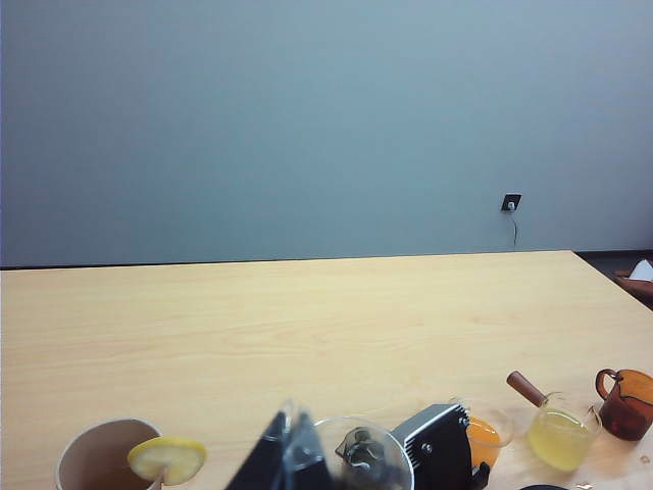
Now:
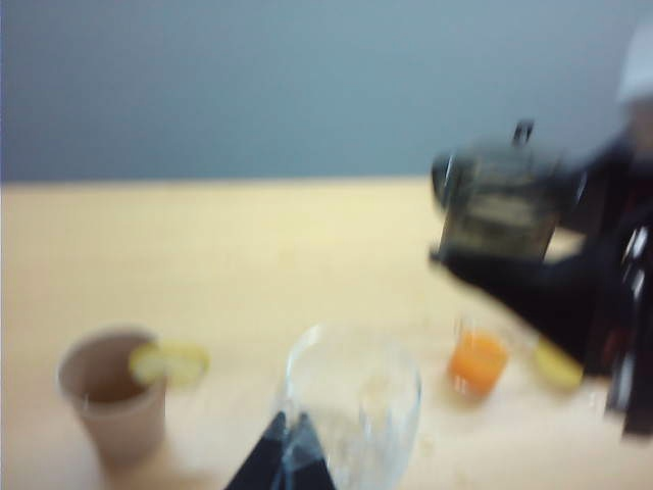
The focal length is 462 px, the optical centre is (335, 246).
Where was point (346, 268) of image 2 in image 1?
[341, 350]
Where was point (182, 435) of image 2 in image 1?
out of view
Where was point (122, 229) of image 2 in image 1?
[124, 313]
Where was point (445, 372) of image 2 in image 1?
hidden
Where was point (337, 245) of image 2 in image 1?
[332, 326]
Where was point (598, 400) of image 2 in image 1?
[594, 486]
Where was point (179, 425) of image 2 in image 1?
out of view
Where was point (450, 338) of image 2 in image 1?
hidden
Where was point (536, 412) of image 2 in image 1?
out of view
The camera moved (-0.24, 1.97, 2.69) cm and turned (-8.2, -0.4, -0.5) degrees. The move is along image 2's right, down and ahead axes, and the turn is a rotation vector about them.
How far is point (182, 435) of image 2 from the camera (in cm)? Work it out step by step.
Same point in image 1: out of view, so can't triangulate
Depth by eye ≈ 39.4 cm
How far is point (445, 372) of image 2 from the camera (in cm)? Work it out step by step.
Same point in image 1: hidden, so can't triangulate
Depth by eye ≈ 48.4 cm
